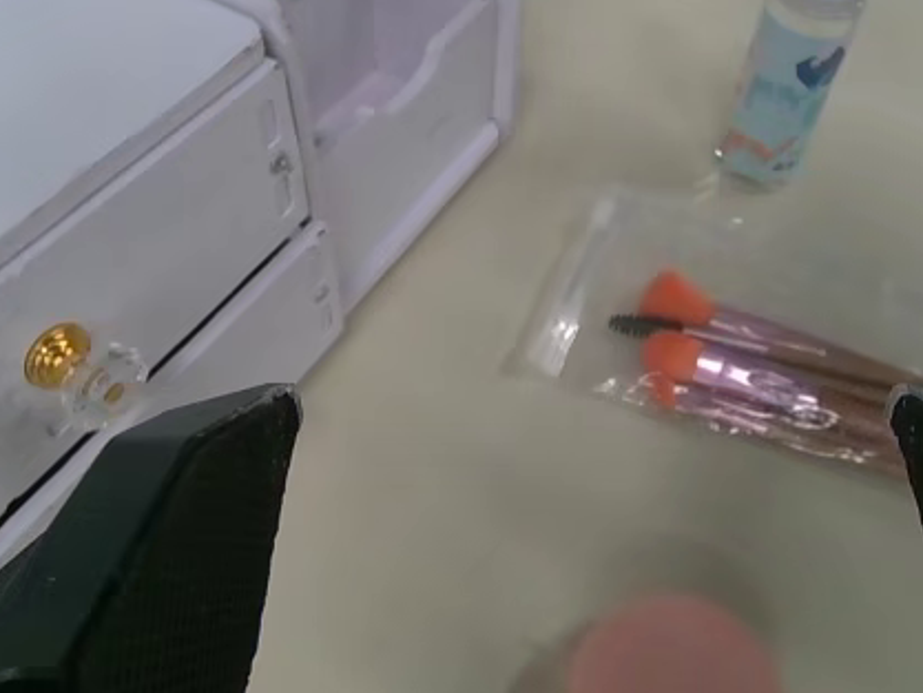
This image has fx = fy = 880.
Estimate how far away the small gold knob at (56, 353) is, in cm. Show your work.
Actual span ≈ 1.4 cm
Endpoints: (29, 381), (83, 328)
Span in the image = √((83 - 29)² + (381 - 328)²) = 76 px
Depth = focal length · actual span / span in the image = 880 · 1.4 / 76 = 16.2 cm
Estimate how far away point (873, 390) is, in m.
0.282
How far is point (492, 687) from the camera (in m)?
0.229
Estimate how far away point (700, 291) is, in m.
0.309
